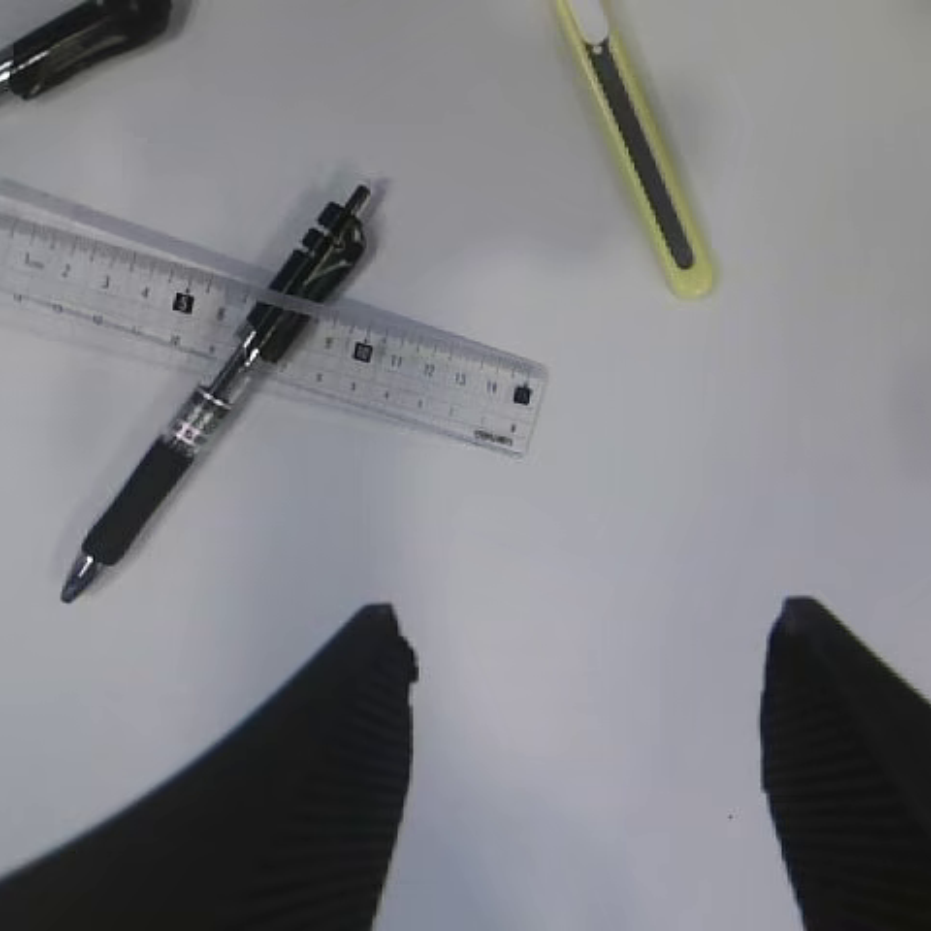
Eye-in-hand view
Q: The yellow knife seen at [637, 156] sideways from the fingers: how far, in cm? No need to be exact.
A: Right 2 centimetres.
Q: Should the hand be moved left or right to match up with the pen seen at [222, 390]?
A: Left.
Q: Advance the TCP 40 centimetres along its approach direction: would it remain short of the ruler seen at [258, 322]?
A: No.
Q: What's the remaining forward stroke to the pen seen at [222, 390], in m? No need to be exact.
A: About 0.16 metres.
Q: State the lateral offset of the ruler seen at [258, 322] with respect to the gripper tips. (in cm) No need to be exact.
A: Left 9 centimetres.
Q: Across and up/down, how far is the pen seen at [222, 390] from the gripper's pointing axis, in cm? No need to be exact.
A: Left 10 centimetres / down 3 centimetres.
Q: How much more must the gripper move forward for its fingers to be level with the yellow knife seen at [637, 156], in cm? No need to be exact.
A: About 20 centimetres.
